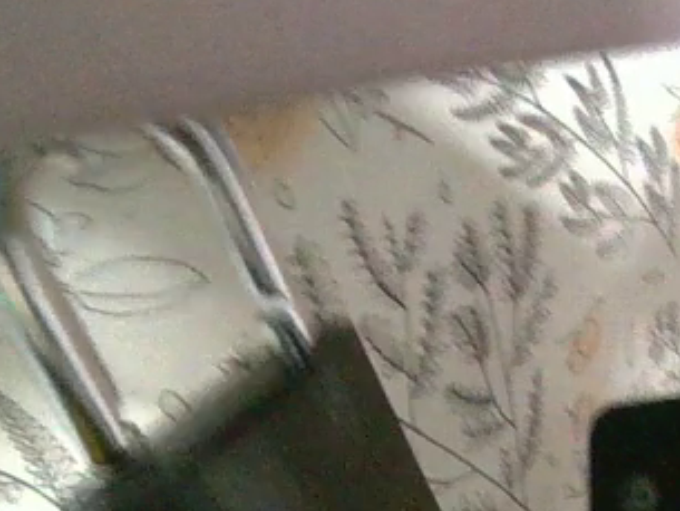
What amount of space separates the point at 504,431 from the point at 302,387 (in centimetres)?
12.7

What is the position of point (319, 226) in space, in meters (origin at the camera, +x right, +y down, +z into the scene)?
(-0.003, -0.004, 0.146)

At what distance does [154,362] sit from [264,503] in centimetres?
6.0

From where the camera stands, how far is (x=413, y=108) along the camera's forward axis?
6.10 inches

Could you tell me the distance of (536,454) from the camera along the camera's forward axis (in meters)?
0.206

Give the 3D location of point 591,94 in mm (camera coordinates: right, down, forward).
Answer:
(54, -34, 189)

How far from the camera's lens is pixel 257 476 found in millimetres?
75

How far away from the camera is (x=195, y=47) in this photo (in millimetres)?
124

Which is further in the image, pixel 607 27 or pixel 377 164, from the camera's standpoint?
pixel 607 27

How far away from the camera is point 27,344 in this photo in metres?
0.117

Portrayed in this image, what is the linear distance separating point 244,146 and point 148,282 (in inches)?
0.98

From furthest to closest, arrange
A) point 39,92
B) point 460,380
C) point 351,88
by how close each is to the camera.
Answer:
1. point 460,380
2. point 351,88
3. point 39,92

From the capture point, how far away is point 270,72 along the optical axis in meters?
0.134

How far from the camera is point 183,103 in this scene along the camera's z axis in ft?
0.411

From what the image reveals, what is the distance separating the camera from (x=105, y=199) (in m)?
0.120

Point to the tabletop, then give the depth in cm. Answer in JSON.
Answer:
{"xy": [614, 266], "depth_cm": 21.1}

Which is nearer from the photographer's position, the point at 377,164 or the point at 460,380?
the point at 377,164
